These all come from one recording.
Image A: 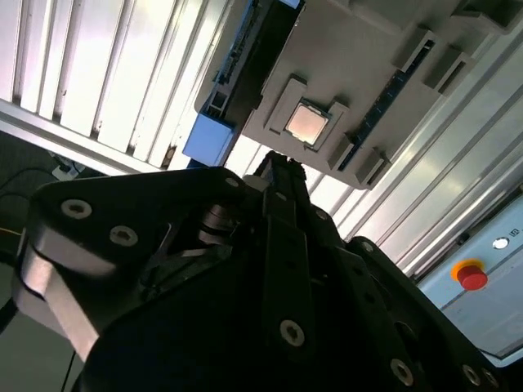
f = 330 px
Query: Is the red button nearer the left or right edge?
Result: right
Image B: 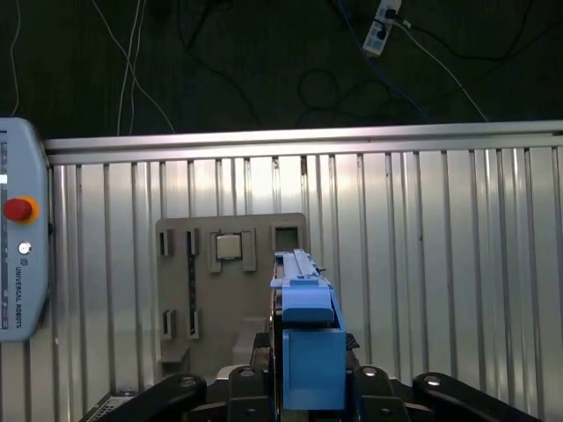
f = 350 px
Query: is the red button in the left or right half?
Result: left
